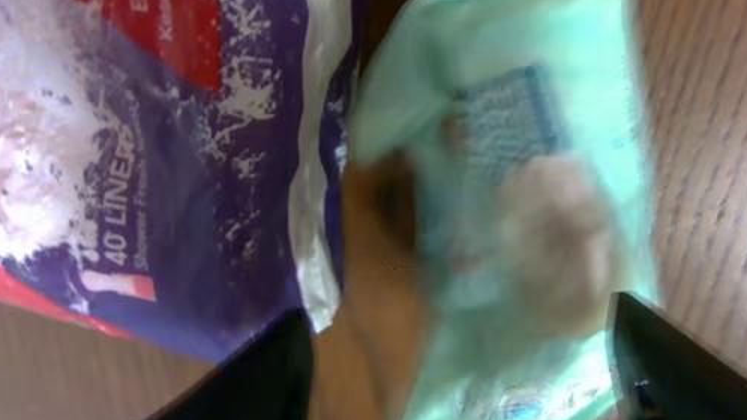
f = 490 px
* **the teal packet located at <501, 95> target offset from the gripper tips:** Right: 1.3 cm, up: 3.8 cm, forward: 4.2 cm.
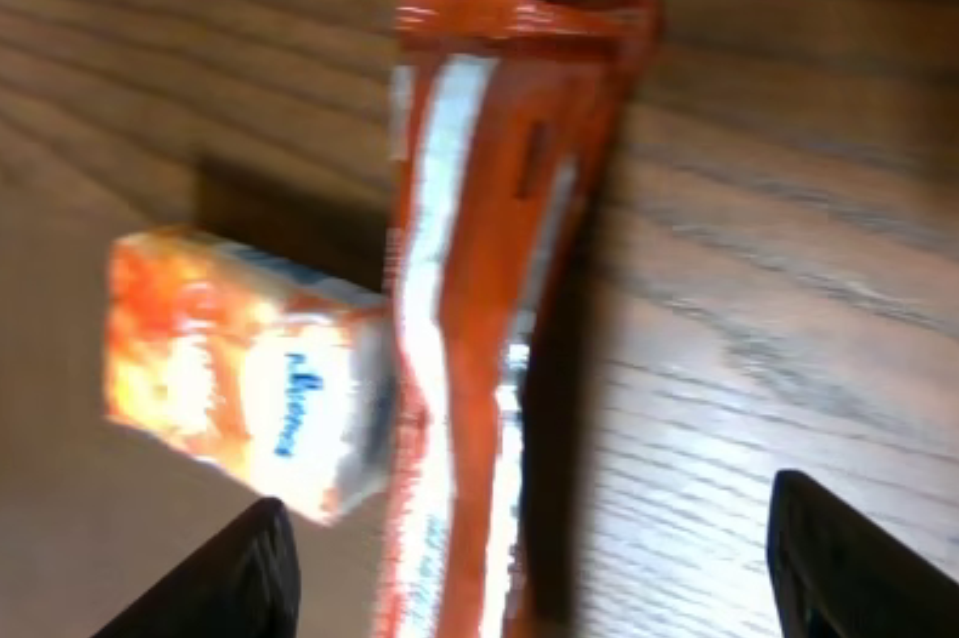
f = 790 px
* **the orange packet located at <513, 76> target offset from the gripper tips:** Right: 0.0 cm, up: 4.3 cm, forward: 7.3 cm.
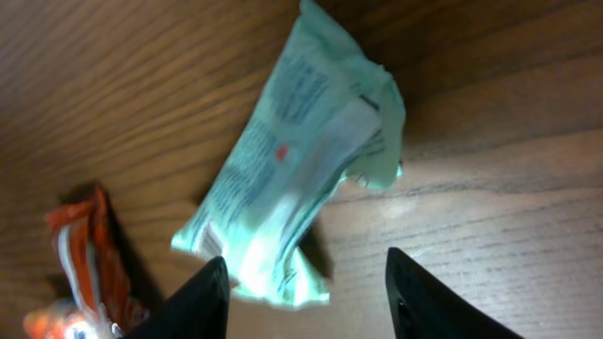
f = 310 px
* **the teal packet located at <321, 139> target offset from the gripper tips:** Right: 0.8 cm, up: 3.8 cm, forward: 2.4 cm.
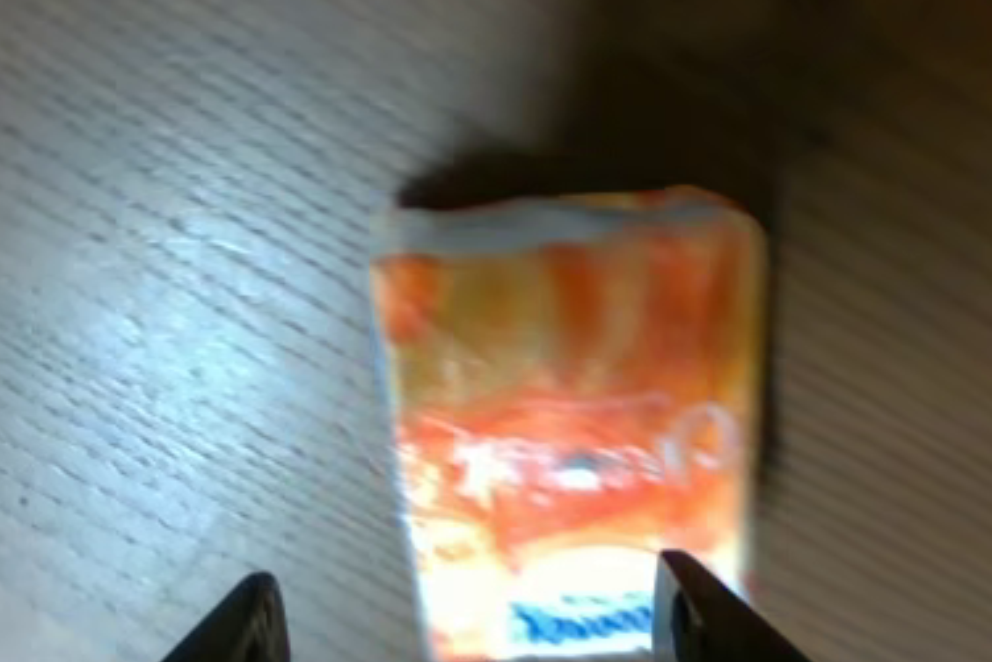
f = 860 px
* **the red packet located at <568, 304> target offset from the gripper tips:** Right: 1.6 cm, up: 2.5 cm, forward: 3.5 cm.
